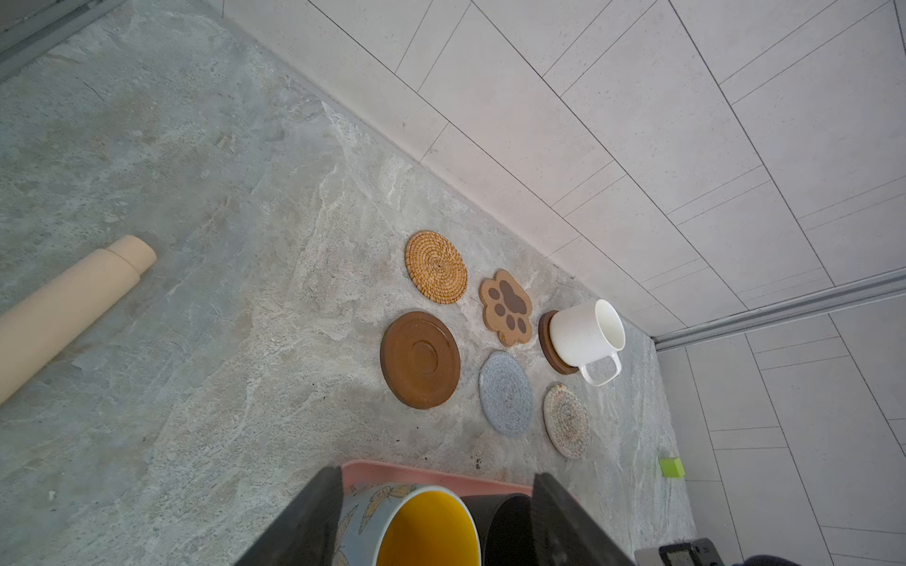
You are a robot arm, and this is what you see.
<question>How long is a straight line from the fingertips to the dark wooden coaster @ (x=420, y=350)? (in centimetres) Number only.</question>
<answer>29.6</answer>
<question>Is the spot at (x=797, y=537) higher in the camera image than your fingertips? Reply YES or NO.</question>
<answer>NO</answer>
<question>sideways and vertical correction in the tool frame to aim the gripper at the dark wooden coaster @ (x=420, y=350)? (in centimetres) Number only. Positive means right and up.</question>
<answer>(-1.8, -13.8)</answer>
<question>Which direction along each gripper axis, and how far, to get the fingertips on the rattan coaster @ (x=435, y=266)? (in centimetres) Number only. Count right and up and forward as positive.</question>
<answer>(0.1, -7.5, 36.6)</answer>
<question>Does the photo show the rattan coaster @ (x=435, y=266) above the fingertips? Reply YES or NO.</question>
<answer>YES</answer>
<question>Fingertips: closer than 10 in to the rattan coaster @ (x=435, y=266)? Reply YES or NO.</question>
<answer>NO</answer>
